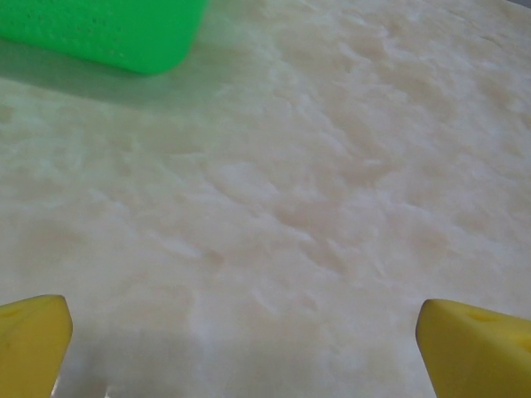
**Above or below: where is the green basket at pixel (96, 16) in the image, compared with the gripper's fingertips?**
Above.

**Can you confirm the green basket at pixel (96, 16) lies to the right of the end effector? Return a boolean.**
false

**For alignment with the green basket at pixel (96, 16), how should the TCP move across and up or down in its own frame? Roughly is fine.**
8 cm left, 7 cm up.

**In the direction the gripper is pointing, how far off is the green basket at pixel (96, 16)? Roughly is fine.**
Approx. 13 cm.

